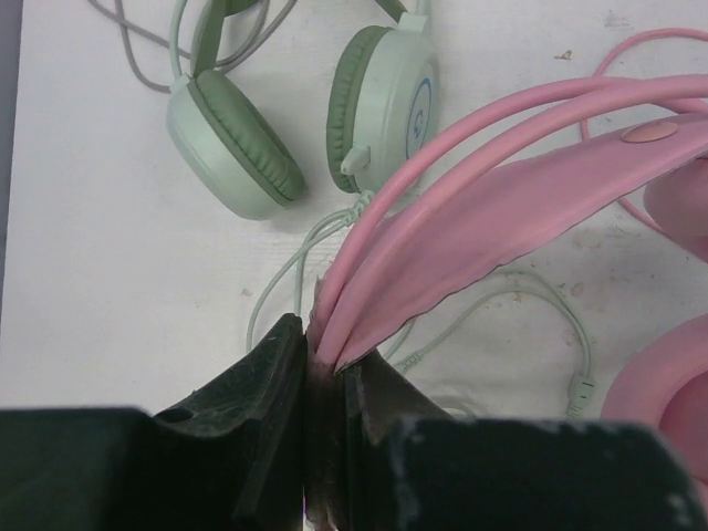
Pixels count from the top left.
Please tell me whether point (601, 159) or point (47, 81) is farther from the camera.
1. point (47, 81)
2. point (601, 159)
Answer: 1
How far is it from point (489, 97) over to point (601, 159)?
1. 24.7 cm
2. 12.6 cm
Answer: 1
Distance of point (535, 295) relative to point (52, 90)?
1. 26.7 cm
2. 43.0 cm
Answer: 2
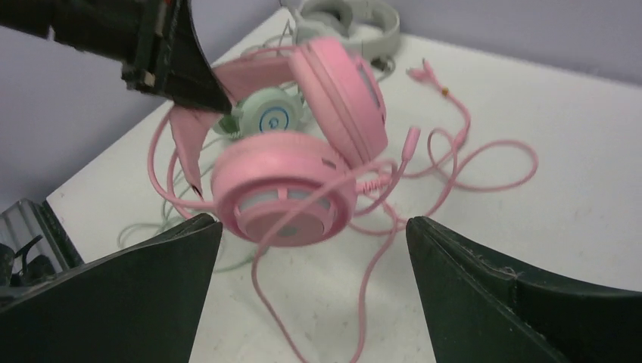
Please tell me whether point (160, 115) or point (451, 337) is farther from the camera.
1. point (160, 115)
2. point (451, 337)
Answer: 1
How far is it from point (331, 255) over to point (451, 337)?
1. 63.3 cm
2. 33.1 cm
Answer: 2
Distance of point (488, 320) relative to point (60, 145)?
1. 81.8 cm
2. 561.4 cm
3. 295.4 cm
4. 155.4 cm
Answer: 1
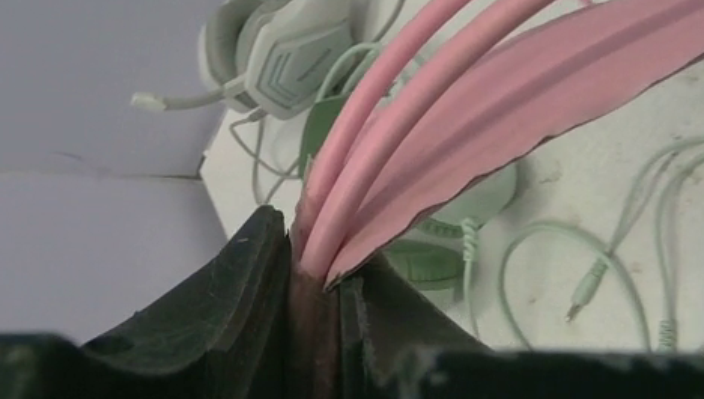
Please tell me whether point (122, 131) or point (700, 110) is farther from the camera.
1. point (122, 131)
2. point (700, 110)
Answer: 1
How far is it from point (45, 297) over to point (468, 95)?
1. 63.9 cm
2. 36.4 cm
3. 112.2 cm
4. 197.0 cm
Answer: 1
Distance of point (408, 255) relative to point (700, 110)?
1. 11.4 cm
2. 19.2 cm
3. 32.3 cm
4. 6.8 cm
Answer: 2
